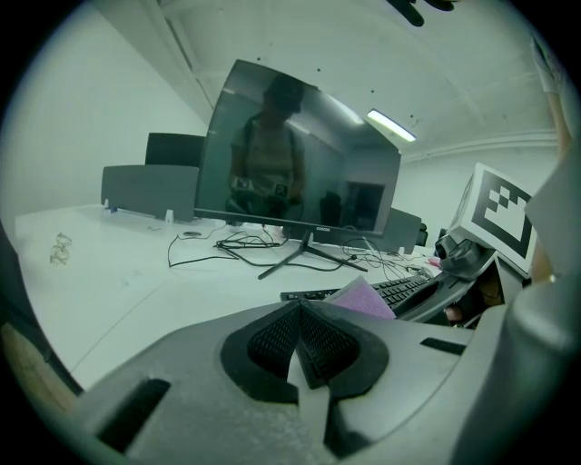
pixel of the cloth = (x=365, y=297)
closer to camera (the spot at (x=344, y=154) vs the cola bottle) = not visible
